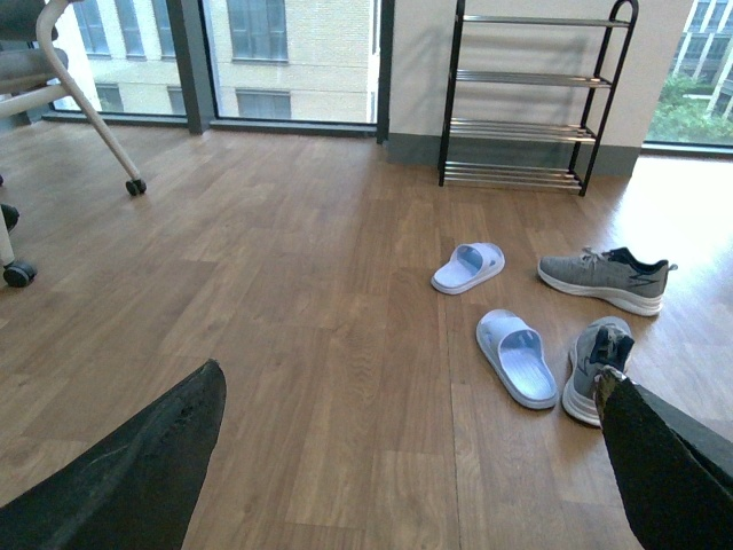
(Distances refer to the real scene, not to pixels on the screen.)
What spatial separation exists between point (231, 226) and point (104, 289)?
0.397 m

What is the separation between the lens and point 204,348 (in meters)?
0.838

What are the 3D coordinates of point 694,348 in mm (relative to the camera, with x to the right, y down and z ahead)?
(627, 129, 864)

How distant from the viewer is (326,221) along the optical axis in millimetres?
1345

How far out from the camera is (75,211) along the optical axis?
4.586 feet

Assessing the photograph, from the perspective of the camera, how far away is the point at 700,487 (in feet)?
0.231

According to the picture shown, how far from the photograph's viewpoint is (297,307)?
0.964m

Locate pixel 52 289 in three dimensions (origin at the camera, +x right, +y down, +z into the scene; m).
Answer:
(-0.702, 0.017, 1.013)

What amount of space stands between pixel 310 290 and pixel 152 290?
35.0 centimetres

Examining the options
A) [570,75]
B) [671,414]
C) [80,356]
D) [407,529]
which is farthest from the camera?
[570,75]

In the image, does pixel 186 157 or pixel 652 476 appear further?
pixel 186 157

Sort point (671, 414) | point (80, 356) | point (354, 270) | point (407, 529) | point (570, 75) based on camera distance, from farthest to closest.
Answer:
point (570, 75), point (354, 270), point (80, 356), point (407, 529), point (671, 414)

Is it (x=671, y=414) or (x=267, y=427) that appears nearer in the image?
(x=671, y=414)

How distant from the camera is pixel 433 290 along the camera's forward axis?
1029 millimetres

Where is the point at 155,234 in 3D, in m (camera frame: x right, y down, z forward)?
(-0.580, -0.130, 1.252)

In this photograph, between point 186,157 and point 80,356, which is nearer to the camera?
point 80,356

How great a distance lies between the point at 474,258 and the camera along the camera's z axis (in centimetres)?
106.2

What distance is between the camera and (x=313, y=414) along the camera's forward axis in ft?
2.362

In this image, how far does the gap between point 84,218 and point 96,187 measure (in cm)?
27.2

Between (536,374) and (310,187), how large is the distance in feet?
3.479

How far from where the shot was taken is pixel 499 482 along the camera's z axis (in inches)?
24.58

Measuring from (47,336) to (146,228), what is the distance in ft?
1.614

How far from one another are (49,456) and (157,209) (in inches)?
36.63
